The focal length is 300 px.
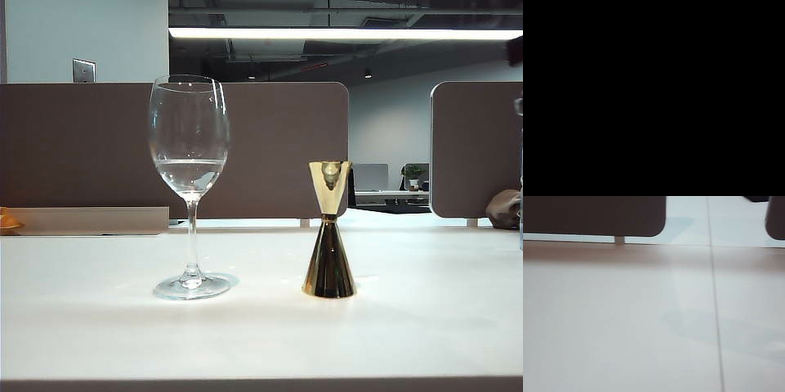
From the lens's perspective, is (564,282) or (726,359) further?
(564,282)

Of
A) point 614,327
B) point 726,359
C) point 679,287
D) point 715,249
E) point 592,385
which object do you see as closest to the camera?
point 592,385

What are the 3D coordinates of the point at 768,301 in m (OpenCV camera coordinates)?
(0.179, 0.012, 0.474)

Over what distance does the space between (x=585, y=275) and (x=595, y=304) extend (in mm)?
102

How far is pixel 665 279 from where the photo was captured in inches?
21.21

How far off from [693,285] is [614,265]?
16.5 centimetres

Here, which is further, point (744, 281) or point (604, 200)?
point (604, 200)

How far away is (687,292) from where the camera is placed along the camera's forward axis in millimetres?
500

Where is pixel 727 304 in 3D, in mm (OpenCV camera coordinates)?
(113, 16, 469)

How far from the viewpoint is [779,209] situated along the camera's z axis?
23.35 inches

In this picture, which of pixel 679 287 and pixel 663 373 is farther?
pixel 679 287

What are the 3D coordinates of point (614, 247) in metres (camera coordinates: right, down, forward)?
(-0.087, -0.102, 0.664)

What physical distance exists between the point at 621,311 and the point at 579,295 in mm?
87

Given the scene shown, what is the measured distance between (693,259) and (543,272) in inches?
11.39

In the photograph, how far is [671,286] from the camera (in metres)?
0.52

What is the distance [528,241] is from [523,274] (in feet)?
0.53

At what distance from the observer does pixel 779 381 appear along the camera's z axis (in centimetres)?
33.5

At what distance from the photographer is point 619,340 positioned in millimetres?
397

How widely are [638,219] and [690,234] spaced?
151mm

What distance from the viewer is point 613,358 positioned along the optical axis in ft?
1.21

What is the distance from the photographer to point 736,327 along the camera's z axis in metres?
0.42

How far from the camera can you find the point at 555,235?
0.72 meters

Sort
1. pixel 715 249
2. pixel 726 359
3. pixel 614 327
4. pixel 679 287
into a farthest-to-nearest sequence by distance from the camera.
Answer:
pixel 715 249 → pixel 679 287 → pixel 614 327 → pixel 726 359
